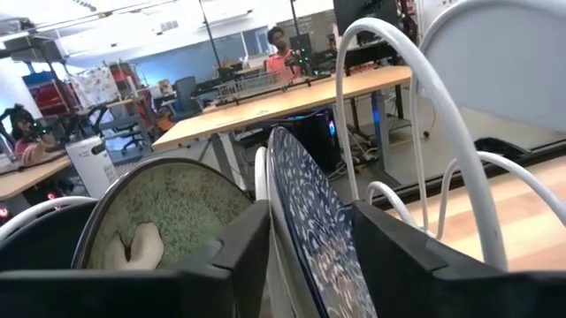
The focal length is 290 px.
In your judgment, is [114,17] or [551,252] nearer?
[551,252]

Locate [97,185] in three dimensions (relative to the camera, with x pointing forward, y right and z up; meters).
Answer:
(1.480, -0.979, -0.124)

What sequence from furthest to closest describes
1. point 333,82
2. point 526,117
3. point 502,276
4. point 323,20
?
point 323,20 > point 333,82 > point 526,117 > point 502,276

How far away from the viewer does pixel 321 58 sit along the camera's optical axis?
9.115 ft

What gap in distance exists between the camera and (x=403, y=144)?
9.168 ft

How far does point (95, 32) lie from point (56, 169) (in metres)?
3.674

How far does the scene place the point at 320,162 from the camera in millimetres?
2608

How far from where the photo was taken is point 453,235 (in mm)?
327

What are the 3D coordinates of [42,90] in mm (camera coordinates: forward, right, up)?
(4715, -4057, 1181)

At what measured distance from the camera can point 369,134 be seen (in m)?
2.918

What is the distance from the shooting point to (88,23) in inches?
183.54

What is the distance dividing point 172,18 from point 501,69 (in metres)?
5.410

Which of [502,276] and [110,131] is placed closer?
[502,276]

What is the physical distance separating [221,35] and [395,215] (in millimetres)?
4843

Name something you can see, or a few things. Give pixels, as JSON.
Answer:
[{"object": "olive mottled plate", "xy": [163, 220]}, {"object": "blue-and-white patterned plate", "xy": [309, 230]}]

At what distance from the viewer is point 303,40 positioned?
3358 millimetres

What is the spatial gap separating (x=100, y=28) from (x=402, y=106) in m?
4.901

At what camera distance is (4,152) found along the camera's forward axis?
9.191ft
